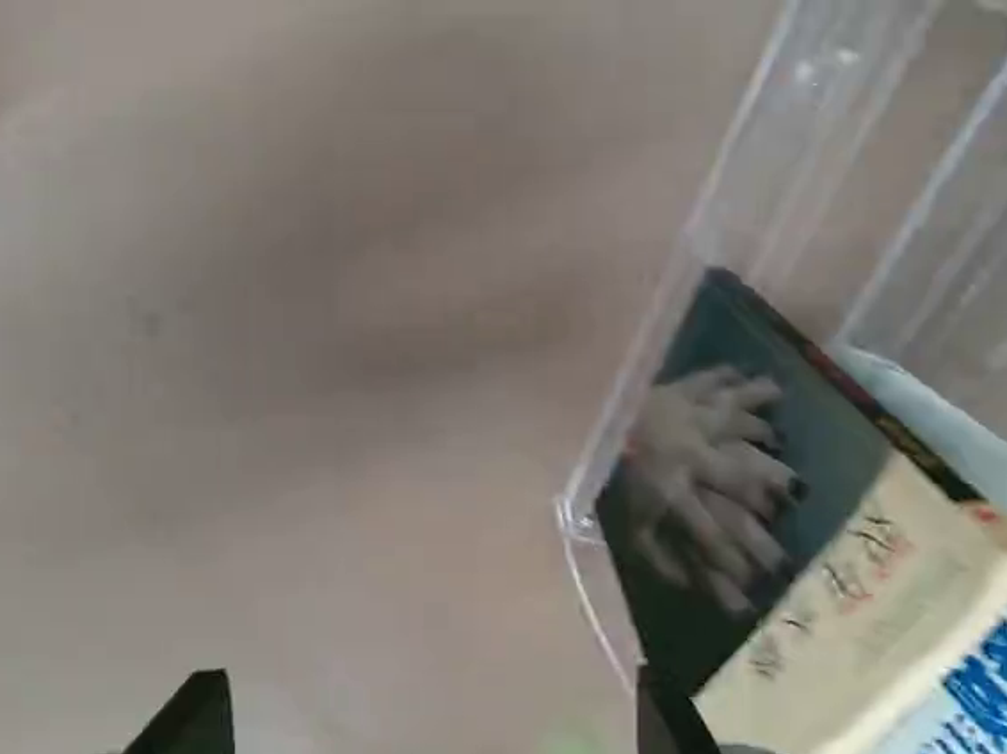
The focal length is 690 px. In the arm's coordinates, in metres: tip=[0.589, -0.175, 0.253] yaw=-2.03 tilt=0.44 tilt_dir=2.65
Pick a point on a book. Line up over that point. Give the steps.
Book: at (746, 514)
Spot straight below the gripper: (470, 290)
Gap right in the picture ≈ 0.121 m
Gap up in the picture ≈ -0.060 m
Picture right, in the arm's axes = (cos(yaw), sin(yaw)) = (cos(-2.03), sin(-2.03)) = (-0.443, -0.896)
Picture up, in the arm's axes = (-sin(yaw), cos(yaw)) = (0.896, -0.443)
Move = gap right · picture right + gap up · picture up = 0.121 · (-0.443, -0.896) + (-0.060) · (0.896, -0.443) = (-0.107, -0.082) m
Target = tip + move = (0.589, -0.175) + (-0.107, -0.082) = (0.482, -0.257) m
Distance to move = √((-0.107)² + (-0.082)²) = 0.135 m
Lined up to begin with (within 0.02 m)? 0.135 ≥ 0.02, so no
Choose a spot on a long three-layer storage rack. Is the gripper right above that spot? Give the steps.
Long three-layer storage rack: at (878, 168)
Spot straight below the gripper: (470, 290)
Gap right in the picture ≈ 0.195 m
Gap up in the picture ≈ 0.061 m
Picture right, in the arm's axes = (cos(yaw), sin(yaw)) = (cos(-2.03), sin(-2.03)) = (-0.443, -0.896)
Picture up, in the arm's axes = (-sin(yaw), cos(yaw)) = (0.896, -0.443)
Move = gap right · picture right + gap up · picture up = 0.195 · (-0.443, -0.896) + 0.061 · (0.896, -0.443) = (-0.032, -0.202) m
Target = tip + move = (0.589, -0.175) + (-0.032, -0.202) = (0.557, -0.377) m
Distance to move = √((-0.032)² + (-0.202)²) = 0.205 m
Lined up (within 0.02 m)? 0.205 ≥ 0.02, so no
